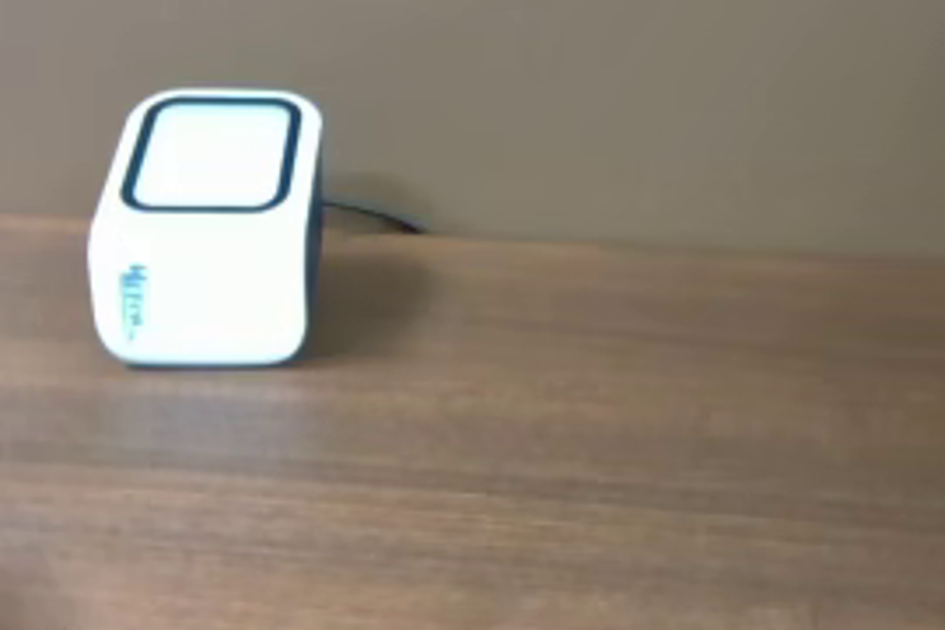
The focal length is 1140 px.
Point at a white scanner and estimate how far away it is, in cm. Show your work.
Position in the image: (204, 222)
Endpoints: (92, 227), (316, 227)
Apparent span = 316 − 92 = 224 px
Actual span ≈ 9.3 cm
Distance from the camera = focal length × actual span / apparent span = 1140 × 9.3 / 224 = 47.3 cm
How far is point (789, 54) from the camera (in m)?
0.58
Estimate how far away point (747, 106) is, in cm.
59.6
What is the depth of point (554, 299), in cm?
56.8
